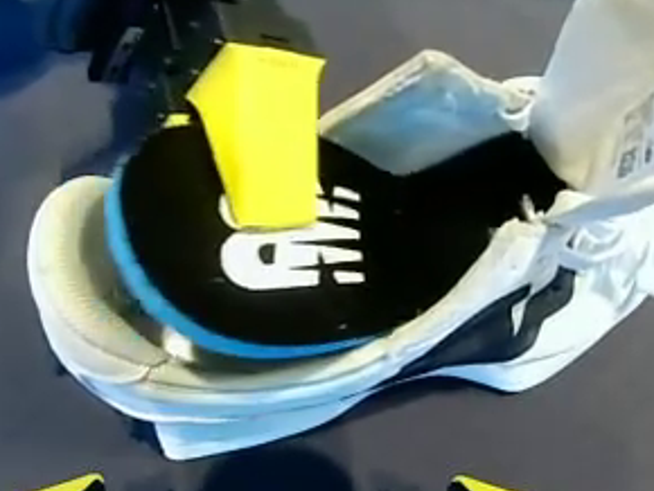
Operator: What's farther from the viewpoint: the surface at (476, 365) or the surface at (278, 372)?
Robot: The surface at (476, 365).
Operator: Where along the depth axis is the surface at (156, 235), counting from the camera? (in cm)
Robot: 8.9 cm.
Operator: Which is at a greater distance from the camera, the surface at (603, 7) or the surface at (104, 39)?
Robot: The surface at (104, 39).
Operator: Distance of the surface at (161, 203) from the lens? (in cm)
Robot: 9.2 cm.
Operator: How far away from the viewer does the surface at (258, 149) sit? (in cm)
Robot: 9.9 cm.
